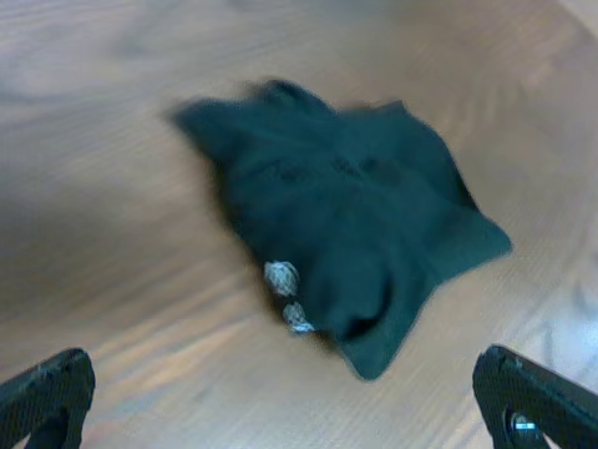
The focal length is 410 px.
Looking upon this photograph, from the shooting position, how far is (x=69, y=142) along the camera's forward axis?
29.3cm

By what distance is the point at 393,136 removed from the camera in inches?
13.53

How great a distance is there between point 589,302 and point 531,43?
391 mm

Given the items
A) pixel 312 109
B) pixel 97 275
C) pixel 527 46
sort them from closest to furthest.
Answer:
pixel 97 275
pixel 312 109
pixel 527 46

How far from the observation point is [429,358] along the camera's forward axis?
0.324 m

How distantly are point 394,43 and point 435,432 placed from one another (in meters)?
0.411

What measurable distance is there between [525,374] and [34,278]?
10.70 inches

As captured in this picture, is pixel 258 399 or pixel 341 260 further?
pixel 258 399

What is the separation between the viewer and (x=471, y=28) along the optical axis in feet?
1.825

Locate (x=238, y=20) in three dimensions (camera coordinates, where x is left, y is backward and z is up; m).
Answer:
(0.062, -0.408, 0.207)

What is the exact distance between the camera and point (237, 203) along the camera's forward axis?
270 mm

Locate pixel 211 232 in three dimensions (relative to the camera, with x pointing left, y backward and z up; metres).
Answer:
(0.066, -0.304, -0.006)

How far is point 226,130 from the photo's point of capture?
0.287 meters

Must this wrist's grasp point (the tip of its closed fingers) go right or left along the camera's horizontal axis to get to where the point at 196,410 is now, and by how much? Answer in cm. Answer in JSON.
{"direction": "left", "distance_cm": 6.1}

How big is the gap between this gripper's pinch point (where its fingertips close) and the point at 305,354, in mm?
204

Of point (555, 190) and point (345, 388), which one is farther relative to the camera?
point (555, 190)

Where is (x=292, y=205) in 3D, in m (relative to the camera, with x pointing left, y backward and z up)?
(0.005, -0.256, 0.012)

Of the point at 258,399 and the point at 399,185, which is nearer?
the point at 258,399

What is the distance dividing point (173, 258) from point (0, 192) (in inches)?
4.81

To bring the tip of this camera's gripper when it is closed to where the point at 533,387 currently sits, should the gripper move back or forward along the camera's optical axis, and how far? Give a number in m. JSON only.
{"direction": "back", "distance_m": 0.020}

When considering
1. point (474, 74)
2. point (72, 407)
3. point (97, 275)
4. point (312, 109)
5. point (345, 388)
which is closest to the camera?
point (72, 407)

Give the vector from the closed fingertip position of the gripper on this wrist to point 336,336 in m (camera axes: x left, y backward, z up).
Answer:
(-0.027, -0.150, -0.033)

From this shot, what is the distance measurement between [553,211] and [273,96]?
33.6 cm

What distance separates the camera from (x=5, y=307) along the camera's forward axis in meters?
0.237

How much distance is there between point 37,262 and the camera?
0.254 meters

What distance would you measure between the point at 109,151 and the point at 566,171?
50.3cm

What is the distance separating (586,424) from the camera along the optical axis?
63 mm
